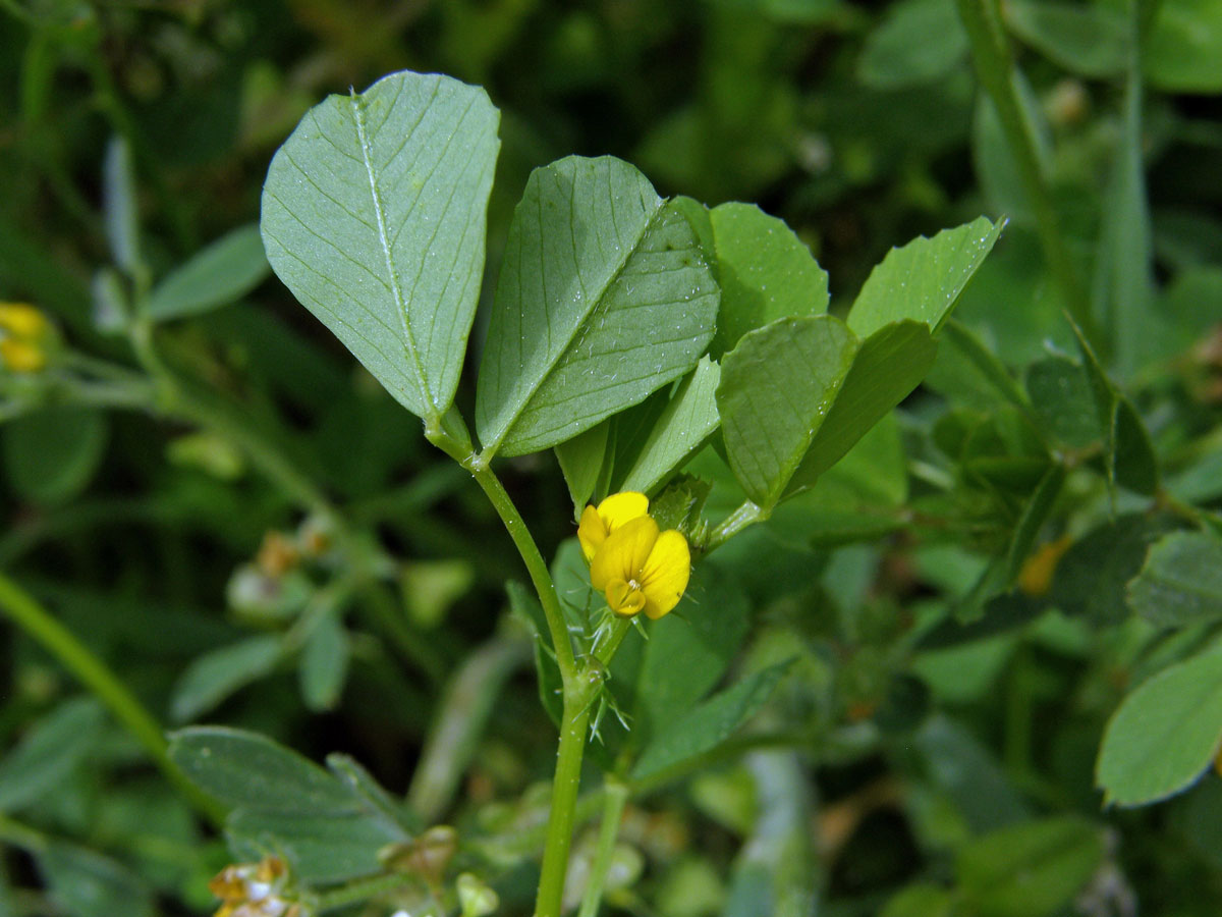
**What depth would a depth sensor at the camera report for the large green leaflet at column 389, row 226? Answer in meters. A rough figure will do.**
About 0.08 metres.

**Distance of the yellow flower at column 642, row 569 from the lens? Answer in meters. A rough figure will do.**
0.08 metres or so.

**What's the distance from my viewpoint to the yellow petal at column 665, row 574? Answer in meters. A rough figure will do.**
About 0.08 metres from the camera.

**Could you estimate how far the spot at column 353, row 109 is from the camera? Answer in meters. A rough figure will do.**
Looks like 0.08 metres.

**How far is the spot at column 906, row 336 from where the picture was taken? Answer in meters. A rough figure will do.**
The depth is 0.08 metres.

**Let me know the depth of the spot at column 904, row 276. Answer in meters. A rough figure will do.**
Somewhere near 0.08 metres.

